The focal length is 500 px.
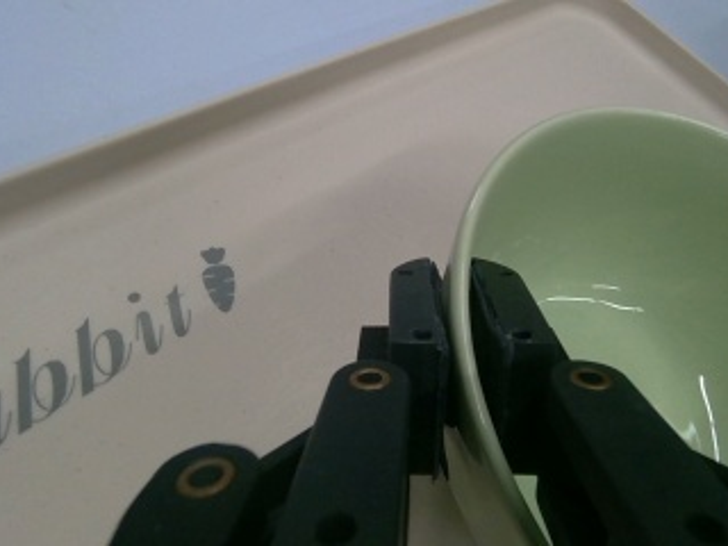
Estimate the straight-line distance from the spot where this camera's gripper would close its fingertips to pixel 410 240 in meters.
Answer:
0.051

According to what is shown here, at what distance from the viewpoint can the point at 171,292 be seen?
135 millimetres

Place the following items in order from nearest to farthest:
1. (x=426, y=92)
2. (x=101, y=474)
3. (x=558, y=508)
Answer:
(x=558, y=508), (x=101, y=474), (x=426, y=92)

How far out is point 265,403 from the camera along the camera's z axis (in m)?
0.126

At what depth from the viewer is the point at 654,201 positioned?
117 millimetres

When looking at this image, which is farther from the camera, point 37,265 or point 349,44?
point 349,44

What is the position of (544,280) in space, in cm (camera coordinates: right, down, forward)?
(5.3, 0.2, 14.1)

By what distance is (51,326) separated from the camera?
0.125m

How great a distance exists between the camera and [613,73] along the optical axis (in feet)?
0.770

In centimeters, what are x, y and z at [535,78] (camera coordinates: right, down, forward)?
(7.8, -8.8, 21.9)

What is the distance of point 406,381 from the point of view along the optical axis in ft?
0.225

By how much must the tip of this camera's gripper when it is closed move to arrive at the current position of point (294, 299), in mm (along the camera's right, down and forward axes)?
(-37, 0, 29)

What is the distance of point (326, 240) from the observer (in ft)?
0.503

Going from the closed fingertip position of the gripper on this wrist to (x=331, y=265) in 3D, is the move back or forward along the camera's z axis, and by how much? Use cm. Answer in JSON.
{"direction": "forward", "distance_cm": 3.7}

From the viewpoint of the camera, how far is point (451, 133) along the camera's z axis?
0.189 metres

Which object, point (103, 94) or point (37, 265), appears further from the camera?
point (103, 94)

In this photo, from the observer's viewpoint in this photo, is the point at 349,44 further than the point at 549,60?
No

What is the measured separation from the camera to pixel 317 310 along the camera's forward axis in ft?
0.463

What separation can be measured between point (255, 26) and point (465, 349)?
173mm

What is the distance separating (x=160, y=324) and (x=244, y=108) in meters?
0.075

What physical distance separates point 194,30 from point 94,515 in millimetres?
163

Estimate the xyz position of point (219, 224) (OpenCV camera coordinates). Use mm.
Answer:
(-42, -14, 148)

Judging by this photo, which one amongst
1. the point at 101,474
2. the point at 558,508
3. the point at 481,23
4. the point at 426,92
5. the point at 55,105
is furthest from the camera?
the point at 481,23

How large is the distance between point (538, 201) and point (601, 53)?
0.584 ft

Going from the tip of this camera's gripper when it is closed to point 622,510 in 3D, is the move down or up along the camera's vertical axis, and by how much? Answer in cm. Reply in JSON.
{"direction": "down", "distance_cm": 1.7}

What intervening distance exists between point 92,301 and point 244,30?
0.401ft

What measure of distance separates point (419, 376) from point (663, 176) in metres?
0.080
